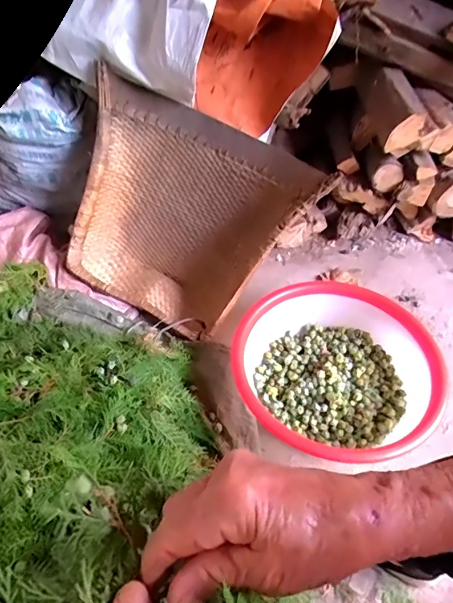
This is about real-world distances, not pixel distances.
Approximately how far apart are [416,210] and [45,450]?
93.6 cm

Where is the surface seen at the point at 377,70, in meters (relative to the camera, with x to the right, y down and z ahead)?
(0.331, -0.506, 0.940)

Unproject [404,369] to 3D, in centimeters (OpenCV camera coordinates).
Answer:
(33.1, 12.6, 79.4)

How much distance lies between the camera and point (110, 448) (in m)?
0.640

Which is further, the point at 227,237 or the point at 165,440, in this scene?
the point at 227,237

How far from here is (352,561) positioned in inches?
7.85

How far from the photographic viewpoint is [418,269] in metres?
1.022

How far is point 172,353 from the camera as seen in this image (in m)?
0.800

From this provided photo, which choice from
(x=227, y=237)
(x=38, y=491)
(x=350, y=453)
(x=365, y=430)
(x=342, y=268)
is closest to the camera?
(x=38, y=491)

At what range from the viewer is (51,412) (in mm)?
630

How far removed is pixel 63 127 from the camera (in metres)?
0.878

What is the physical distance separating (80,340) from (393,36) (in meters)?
0.897

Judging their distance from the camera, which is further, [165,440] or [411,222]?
[411,222]

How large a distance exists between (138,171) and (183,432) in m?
0.545

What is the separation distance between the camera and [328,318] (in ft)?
2.891

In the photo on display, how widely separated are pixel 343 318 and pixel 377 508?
2.245 feet

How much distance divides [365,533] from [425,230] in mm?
1004

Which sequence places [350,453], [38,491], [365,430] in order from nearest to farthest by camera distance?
[38,491] < [350,453] < [365,430]

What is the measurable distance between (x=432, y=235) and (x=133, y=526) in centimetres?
104.2

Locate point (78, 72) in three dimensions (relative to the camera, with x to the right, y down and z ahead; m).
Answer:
(-0.289, -0.447, 0.835)

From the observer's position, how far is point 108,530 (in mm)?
234

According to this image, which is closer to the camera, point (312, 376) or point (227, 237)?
point (312, 376)

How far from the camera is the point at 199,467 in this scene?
27.13 inches
